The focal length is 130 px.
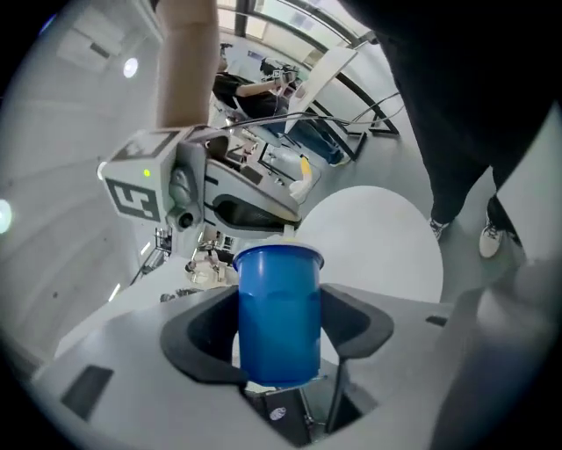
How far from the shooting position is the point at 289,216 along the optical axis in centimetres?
12.3

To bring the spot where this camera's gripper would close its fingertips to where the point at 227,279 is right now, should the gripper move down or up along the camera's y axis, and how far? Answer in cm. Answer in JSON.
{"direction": "down", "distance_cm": 149.7}

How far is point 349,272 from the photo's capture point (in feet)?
0.993

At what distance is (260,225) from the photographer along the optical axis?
0.145 metres

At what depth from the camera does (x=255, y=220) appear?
0.147 metres

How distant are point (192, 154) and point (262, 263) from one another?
0.334 feet

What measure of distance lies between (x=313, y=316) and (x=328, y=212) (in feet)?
1.309

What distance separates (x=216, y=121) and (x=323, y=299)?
17.573ft

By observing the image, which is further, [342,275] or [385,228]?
[342,275]

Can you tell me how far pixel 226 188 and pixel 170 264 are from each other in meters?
4.388

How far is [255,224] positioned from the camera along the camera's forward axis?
0.147 m

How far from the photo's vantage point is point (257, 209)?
0.398 feet

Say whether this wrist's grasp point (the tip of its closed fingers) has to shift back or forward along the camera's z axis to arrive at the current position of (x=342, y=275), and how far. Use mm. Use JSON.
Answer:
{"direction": "forward", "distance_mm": 207}

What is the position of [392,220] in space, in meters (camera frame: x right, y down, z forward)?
(0.252, -0.006, 0.242)

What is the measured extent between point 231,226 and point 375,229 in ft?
1.026

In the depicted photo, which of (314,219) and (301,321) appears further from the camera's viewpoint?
(314,219)

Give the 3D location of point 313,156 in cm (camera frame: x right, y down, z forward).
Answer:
(58.5, -112.8, 208.0)

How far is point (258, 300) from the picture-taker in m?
0.072

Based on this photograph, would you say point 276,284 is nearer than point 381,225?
Yes

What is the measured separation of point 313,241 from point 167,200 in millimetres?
433

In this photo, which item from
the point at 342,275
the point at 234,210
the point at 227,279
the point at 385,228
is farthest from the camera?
the point at 227,279

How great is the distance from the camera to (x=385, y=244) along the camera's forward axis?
24.4cm

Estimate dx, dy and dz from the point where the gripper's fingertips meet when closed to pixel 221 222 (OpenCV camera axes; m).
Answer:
(-0.076, -0.054, 0.038)

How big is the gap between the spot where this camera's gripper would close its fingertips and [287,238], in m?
0.041

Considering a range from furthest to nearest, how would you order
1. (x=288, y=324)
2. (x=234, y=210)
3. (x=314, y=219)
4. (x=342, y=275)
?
(x=314, y=219), (x=342, y=275), (x=234, y=210), (x=288, y=324)

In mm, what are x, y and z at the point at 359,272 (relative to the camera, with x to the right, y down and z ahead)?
(192, 120, 278)

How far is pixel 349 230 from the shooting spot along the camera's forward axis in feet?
1.119
